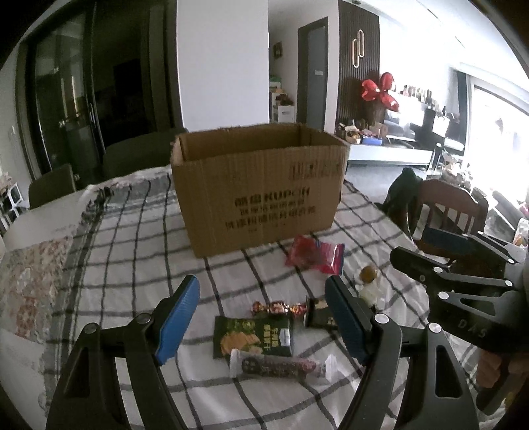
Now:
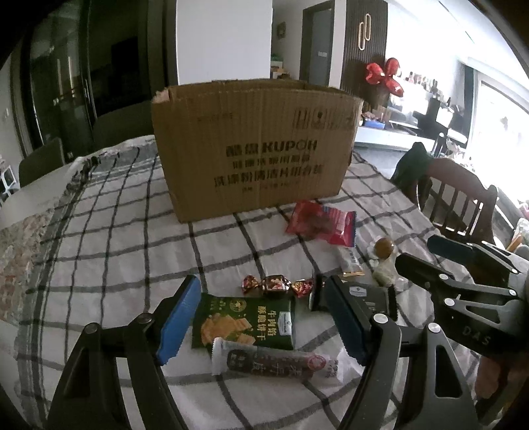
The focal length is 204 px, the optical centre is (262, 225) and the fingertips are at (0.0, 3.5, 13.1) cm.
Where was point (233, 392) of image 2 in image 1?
[247, 391]
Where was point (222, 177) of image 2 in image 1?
[232, 222]
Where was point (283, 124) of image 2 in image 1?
[281, 177]
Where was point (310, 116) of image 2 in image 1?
[303, 169]
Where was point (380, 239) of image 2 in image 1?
[365, 266]
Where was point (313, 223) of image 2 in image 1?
[307, 257]
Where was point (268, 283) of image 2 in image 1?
[272, 307]
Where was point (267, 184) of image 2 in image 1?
[269, 225]
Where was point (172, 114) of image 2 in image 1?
[189, 174]
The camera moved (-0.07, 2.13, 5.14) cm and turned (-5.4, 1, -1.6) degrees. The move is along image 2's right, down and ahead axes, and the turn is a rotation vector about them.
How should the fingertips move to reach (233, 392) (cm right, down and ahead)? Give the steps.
Same point in image 1: (247, 391)
Lens distortion: too large to triangulate
Depth by eye ≈ 11.4 cm
Right of the camera ≈ -2.1 cm
Down from the camera ≈ 12.6 cm
Offset = (right, down, depth) - fingertips = (-2.1, 12.6, 11.4) - (0.0, 3.5, 13.1) = (-2.1, 9.1, -1.7) cm
Would the fingertips close on that exact spot? no
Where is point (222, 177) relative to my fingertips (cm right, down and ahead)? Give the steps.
Same point in image 1: (232, 222)
Lens distortion: small
With the camera's turn undone = (232, 222) rotated by (5.4, -1, 1.6) degrees = (229, 202)
Disparity in y = 202 - 177 = 25 px
Pixels from centre = 202 - 225 = -23 px
Depth = (focal length · move down - pixels from centre · move ahead) / disparity = (204 · 2.13 - (-23) · 5.14) / 25 = (434.52 - (-118.22)) / 25 = 552.74 / 25 = 22.1 cm
Right of the camera ≈ -4.5 cm
Down from the camera ≈ -5.3 cm
Offset = (right, down, depth) - fingertips = (-4.5, -5.3, 22.1) - (0.0, 3.5, 13.1) = (-4.5, -8.8, 9.0) cm
Would the fingertips close on that exact spot? no
